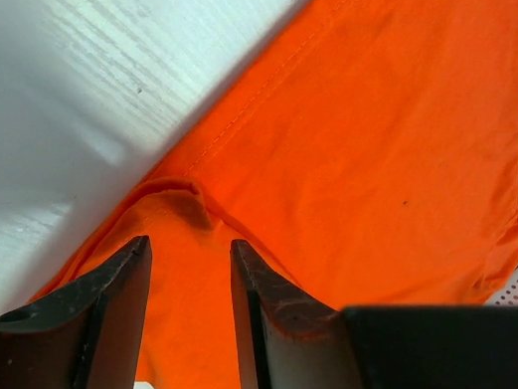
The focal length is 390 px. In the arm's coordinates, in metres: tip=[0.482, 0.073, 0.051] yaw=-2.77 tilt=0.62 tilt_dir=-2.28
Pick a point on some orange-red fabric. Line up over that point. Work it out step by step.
Orange-red fabric: pixel (360, 154)
Where the gripper would land: (160, 214)
Offset right in the picture: about 0.126 m
Offset up in the picture: about -0.006 m (measured in the arm's xy plane; from this camera angle, the point appears above the landing spot)
Picture right, in the arm's axes = (cos(yaw), sin(yaw)) = (cos(-2.77), sin(-2.77)) = (-0.932, -0.363)
Picture up, in the arm's axes = (-sin(yaw), cos(yaw)) = (0.363, -0.932)
Move = offset right * picture right + offset up * picture up = 0.126 * (-0.932, -0.363) + (-0.006) * (0.363, -0.932) = (-0.120, -0.040) m
Goal = tip + move = (0.482, 0.073) + (-0.120, -0.040) = (0.362, 0.033) m
Length of the move = sqrt((-0.120)^2 + (-0.040)^2) = 0.126 m
Already lined up (within 0.02 m)? 0.126 >= 0.02, so no
